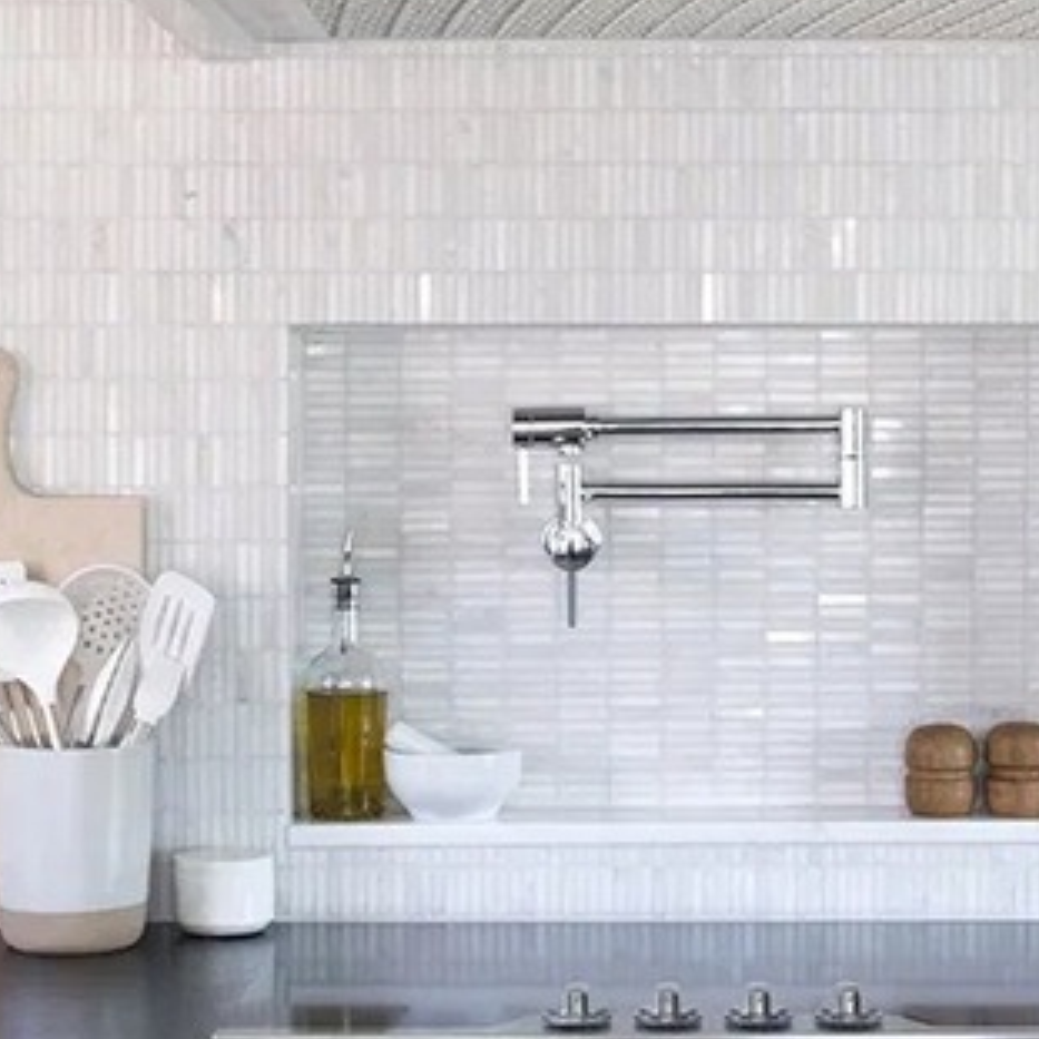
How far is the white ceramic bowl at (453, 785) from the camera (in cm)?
305.3
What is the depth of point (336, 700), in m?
3.07
